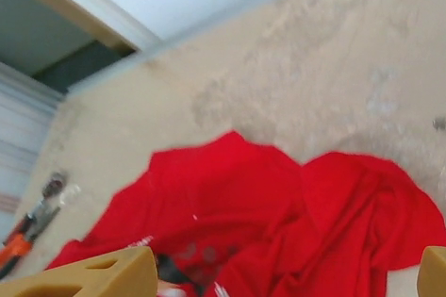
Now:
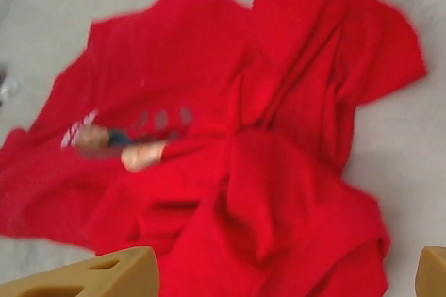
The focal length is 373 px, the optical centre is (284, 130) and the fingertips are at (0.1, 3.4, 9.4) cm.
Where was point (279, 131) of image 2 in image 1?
[318, 289]
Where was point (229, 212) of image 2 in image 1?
out of view
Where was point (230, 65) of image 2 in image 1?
[276, 217]
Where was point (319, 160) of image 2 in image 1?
out of view
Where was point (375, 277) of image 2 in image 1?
out of view
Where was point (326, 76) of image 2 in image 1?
[362, 243]
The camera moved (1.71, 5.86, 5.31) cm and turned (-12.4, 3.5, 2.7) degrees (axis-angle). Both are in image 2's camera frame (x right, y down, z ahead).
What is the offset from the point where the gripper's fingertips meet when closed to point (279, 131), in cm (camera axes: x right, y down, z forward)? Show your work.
In image 1: (318, 289)
Lens distortion: small
With the camera's turn undone = (318, 289) rotated by (12.4, -3.5, -2.7) degrees = (299, 199)
Parallax in y = 199 − 131 = 68 px
Pixels from centre = 199 − 130 = 69 px
Depth = (focal length × move down − pixels from centre × move ahead) ÷ parallax = (373 × 5.86 − 69 × 5.31) ÷ 68 = (2185.78 − 366.39) ÷ 68 = 1819.39 ÷ 68 = 26.8 cm
Right of the camera = (x − centre x) × depth ÷ focal length = (279 − 284) × 26.8 ÷ 373 = -0.4 cm
Down from the camera = (y − centre y) × depth ÷ focal length = (131 − 130) × 26.8 ÷ 373 = 0.1 cm
From the fingertips = (right, down, depth) − fingertips = (-0.4, 0.1, 26.8) − (0.1, 3.4, 9.4) = (-0.5, -3.3, 17.4) cm
If I closed now, would that point be between the fingertips? no
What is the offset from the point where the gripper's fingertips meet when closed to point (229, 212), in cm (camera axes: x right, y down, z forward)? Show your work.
In image 1: out of view, so can't triangulate
Depth by eye ≈ 21.5 cm
Right of the camera = (x − centre x) × depth ÷ focal length = (229 − 284) × 21.5 ÷ 373 = -3.2 cm
Down from the camera = (y − centre y) × depth ÷ focal length = (212 − 130) × 21.5 ÷ 373 = 4.7 cm
From the fingertips = (right, down, depth) − fingertips = (-3.2, 4.7, 21.5) − (0.1, 3.4, 9.4) = (-3.3, 1.3, 12.1) cm
If I closed now, would that point be between the fingertips? no
